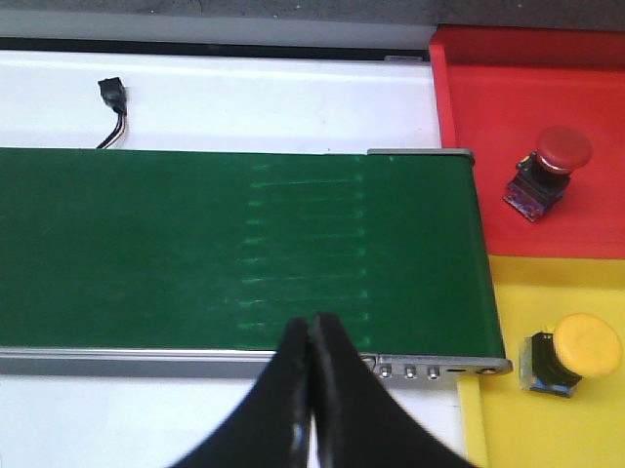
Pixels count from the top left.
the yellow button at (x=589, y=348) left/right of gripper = right
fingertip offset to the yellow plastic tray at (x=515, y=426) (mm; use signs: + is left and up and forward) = (-134, -172, +161)
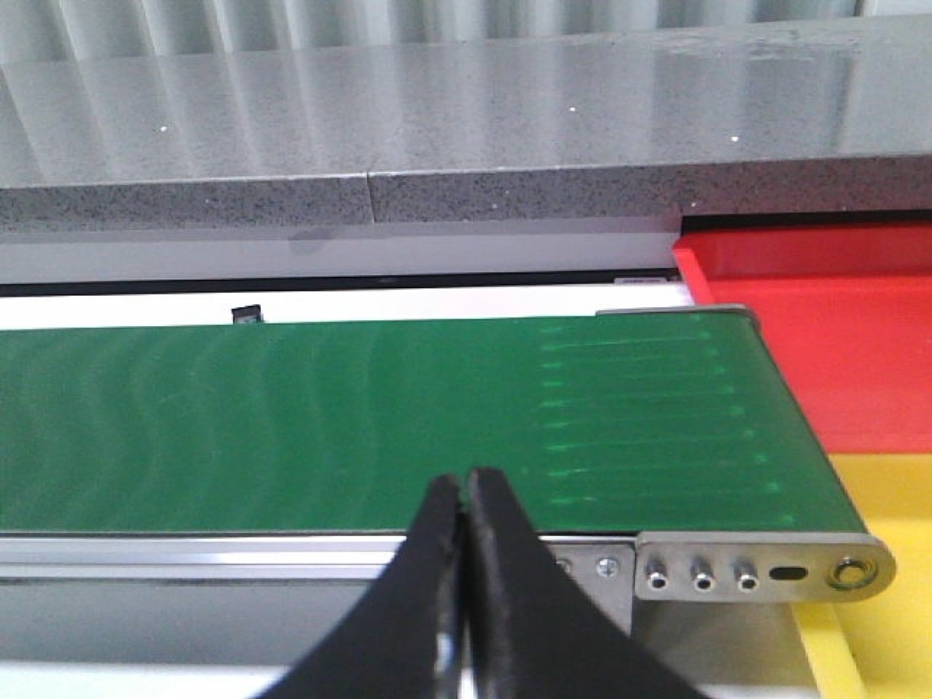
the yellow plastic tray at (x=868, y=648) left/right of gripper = right
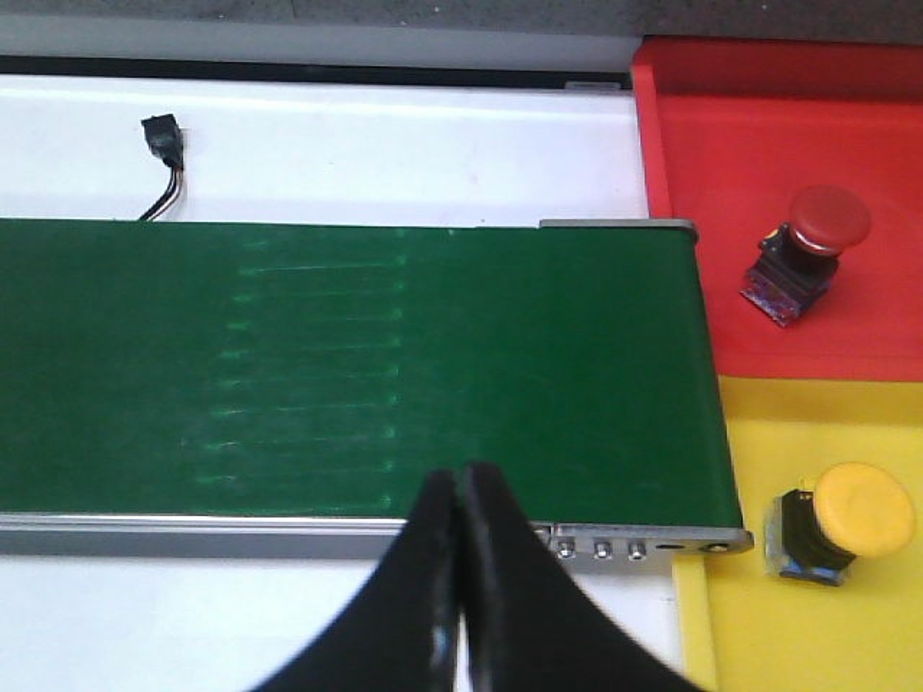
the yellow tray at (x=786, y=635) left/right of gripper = right
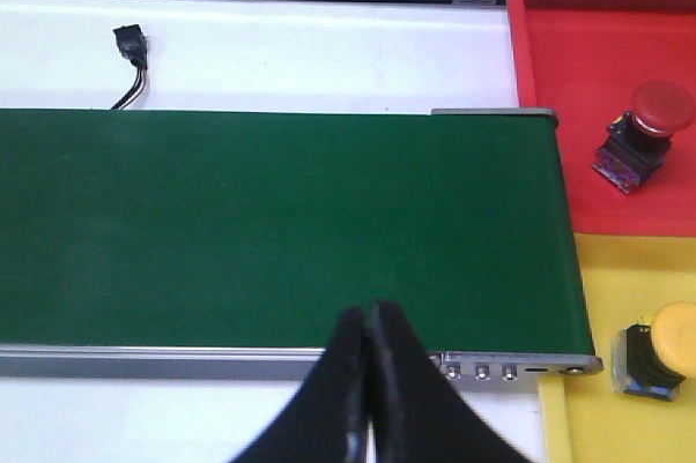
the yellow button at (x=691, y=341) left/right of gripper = right
